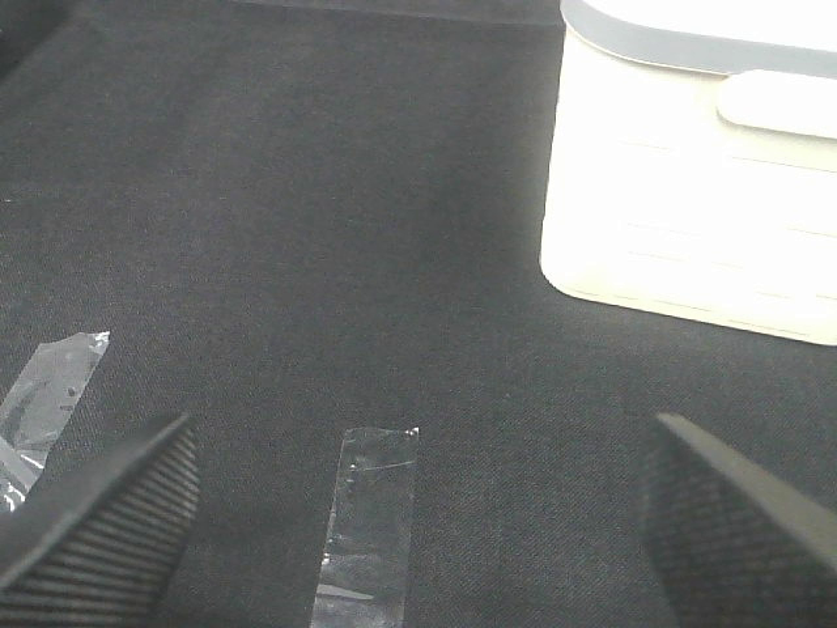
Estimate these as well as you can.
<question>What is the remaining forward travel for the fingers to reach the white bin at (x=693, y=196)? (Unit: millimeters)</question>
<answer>241 millimetres</answer>
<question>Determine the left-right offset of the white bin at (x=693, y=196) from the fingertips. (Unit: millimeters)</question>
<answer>Right 151 millimetres</answer>
